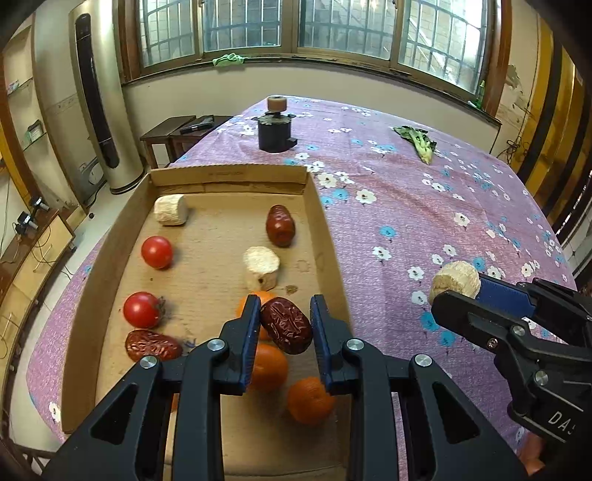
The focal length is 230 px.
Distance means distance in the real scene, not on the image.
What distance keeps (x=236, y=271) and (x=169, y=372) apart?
0.451ft

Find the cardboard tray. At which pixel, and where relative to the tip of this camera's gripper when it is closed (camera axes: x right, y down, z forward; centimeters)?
(229, 177), offset (-6.6, -11.3, 13.2)

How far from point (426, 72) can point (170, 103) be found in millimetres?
1795

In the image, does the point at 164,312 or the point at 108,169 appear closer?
the point at 164,312

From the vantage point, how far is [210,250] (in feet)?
0.702

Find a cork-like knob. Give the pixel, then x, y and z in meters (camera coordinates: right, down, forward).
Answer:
(277, 105), at (-0.012, -0.222, 0.322)

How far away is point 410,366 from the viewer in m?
0.065

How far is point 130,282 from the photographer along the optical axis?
0.590ft

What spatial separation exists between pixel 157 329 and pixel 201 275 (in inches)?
2.48

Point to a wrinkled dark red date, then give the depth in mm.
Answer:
(285, 325), 105 mm

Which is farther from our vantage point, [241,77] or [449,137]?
[241,77]

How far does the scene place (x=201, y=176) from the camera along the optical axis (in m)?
0.257

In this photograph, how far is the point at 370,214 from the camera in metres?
0.268

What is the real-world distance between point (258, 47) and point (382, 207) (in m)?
1.452

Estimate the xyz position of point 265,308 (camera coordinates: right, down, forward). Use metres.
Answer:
(-0.010, 0.034, 0.114)

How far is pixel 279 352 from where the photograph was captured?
0.138 meters

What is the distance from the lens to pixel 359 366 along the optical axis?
0.220ft

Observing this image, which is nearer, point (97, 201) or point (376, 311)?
point (376, 311)

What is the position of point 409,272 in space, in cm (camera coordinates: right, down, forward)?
(13.0, 3.2, 21.2)

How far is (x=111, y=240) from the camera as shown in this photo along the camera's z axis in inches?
6.84
